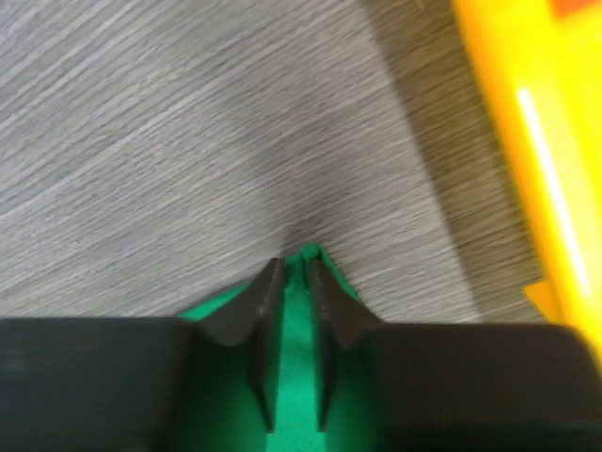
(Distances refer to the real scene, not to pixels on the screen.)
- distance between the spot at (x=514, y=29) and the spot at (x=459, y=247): 9.1 centimetres
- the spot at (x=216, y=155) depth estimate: 14.8 centimetres
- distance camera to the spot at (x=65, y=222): 17.0 centimetres
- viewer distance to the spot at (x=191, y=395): 4.0 centimetres
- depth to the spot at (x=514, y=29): 6.5 centimetres
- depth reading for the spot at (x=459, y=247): 14.1 centimetres
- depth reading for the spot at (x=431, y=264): 14.5 centimetres
